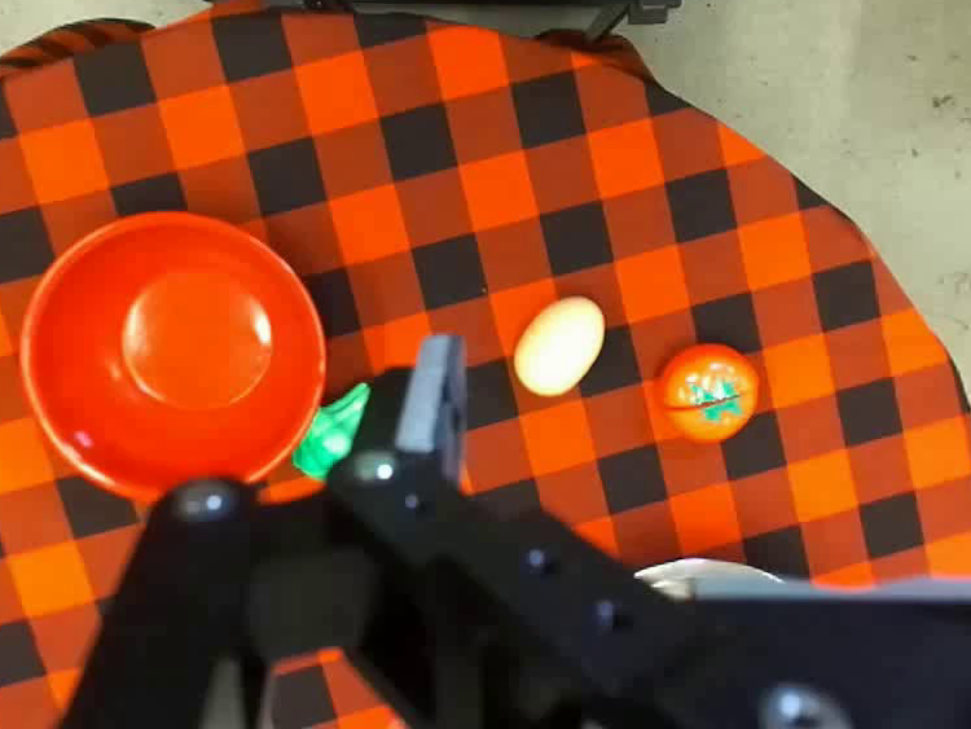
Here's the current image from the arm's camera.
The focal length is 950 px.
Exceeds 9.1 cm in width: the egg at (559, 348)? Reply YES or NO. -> NO
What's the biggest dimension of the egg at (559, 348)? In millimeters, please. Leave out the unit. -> 67
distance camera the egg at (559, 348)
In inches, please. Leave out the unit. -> 22.3
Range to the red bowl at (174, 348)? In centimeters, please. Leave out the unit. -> 57.5
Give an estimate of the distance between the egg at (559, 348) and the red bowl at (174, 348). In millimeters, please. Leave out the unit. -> 234
